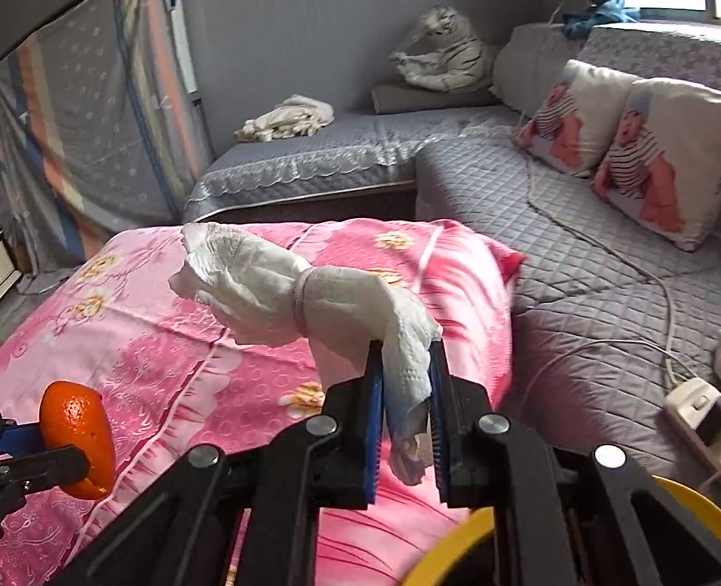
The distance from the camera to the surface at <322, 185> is 1.46 m.
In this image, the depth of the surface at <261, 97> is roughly 2.14 m.
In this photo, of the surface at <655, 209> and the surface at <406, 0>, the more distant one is the surface at <406, 0>.
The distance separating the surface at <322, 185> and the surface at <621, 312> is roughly 1.20 m.
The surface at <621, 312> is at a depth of 0.49 m.
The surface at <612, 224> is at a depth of 0.70 m.
